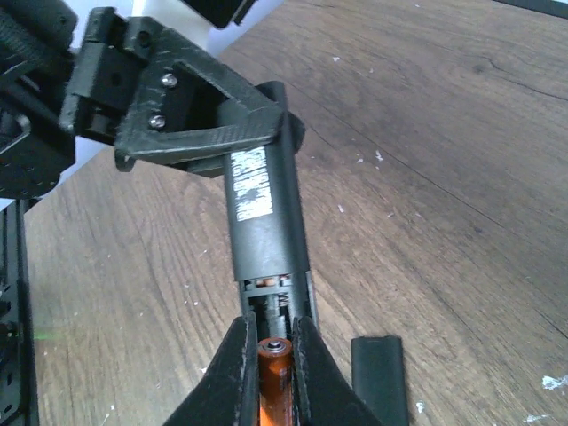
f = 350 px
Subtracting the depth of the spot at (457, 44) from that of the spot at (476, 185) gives -8.8cm.
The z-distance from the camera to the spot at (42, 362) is 41.3cm.
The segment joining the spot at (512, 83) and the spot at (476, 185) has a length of 12.5cm.
